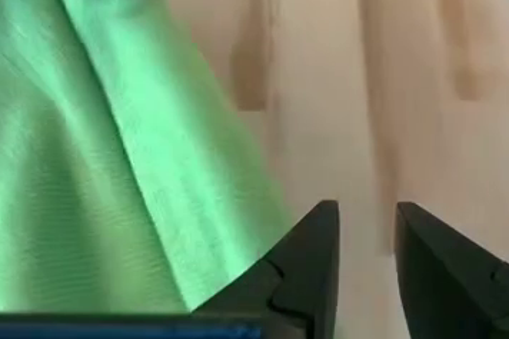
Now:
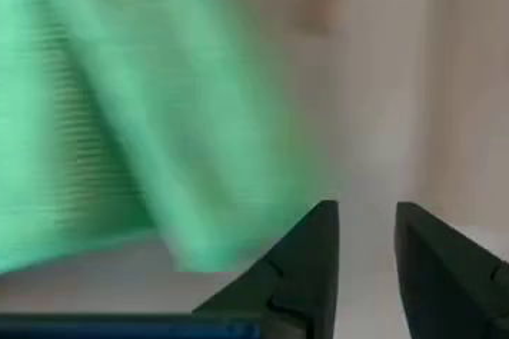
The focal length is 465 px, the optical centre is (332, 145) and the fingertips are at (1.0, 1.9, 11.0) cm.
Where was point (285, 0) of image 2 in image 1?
[223, 87]
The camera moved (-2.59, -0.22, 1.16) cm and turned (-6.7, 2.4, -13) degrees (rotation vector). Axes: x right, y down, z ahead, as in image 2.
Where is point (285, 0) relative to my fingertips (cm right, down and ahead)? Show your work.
Same point in image 1: (223, 87)
Lens distortion: small
Without the rotation = (223, 87) rotated by (6.7, -2.4, 13) degrees = (222, 4)
Parallax in x = 222 - 285 = -63 px
Pixels from centre = 222 - 332 = -110 px
Depth = (focal length × move right - pixels from centre × move ahead) / parallax = (465 × (-2.59) - (-110) × 1.16) / (-63) = (-1204.35 - (-127.6)) / (-63) = -1076.75 / (-63) = 17.1 cm
Right of the camera = (x - centre x) × depth / focal length = (285 - 332) × 17.1 / 465 = -1.7 cm
Down from the camera = (y - centre y) × depth / focal length = (0 - 145) × 17.1 / 465 = -5.3 cm
Offset = (right, down, depth) - fingertips = (-1.7, -5.3, 17.1) - (1.0, 1.9, 11.0) = (-2.7, -7.2, 6.1) cm
Between the fingers? no
